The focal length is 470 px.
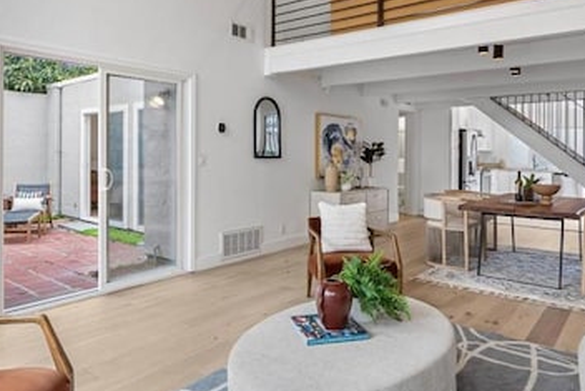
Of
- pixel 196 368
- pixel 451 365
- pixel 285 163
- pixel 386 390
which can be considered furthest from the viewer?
pixel 285 163

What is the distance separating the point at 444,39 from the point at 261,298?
2.98 metres

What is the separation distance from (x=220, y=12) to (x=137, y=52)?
131cm

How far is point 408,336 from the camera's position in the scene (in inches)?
92.6

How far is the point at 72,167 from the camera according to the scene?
30.4 feet

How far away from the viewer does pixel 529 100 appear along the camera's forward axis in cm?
982

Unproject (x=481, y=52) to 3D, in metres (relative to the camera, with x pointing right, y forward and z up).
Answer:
(1.91, 4.74, 1.48)

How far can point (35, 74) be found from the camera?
9851mm

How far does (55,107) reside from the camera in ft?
31.0

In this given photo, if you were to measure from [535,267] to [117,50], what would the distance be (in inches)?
203

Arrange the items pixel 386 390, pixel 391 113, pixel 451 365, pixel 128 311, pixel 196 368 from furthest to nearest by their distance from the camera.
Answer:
pixel 391 113, pixel 128 311, pixel 196 368, pixel 451 365, pixel 386 390

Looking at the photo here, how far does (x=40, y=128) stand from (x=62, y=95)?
86 cm

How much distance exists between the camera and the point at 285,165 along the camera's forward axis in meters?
6.45

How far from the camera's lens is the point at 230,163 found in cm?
559

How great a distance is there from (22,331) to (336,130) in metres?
5.18

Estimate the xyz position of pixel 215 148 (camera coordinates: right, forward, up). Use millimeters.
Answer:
(-918, 5381, 564)

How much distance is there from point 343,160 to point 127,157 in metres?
3.63

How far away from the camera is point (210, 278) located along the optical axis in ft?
16.4

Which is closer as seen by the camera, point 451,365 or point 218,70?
point 451,365

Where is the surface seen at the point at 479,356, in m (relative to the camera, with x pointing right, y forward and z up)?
(1.19, 3.22, -1.02)

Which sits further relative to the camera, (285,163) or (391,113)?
(391,113)

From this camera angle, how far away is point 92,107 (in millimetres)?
8223

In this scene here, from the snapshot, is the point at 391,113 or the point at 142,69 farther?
the point at 391,113
